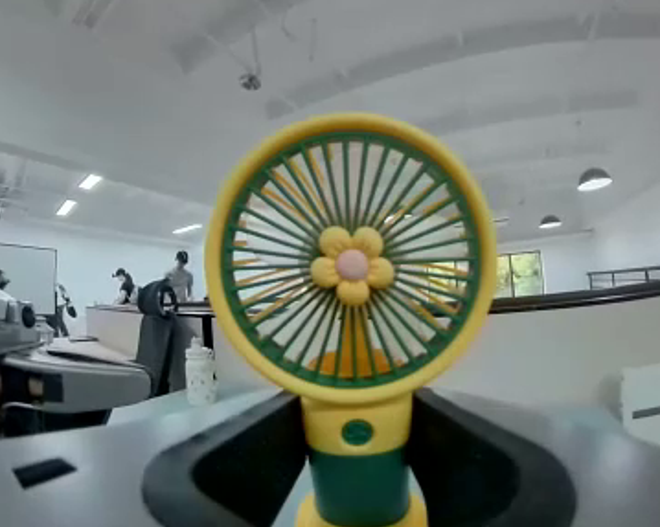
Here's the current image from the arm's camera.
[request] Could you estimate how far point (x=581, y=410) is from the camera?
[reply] 43.7 cm
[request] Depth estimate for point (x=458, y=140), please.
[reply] 401.9 cm
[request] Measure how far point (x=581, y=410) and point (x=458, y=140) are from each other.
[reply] 458.3 cm
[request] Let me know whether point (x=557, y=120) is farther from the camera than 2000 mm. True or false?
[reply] true
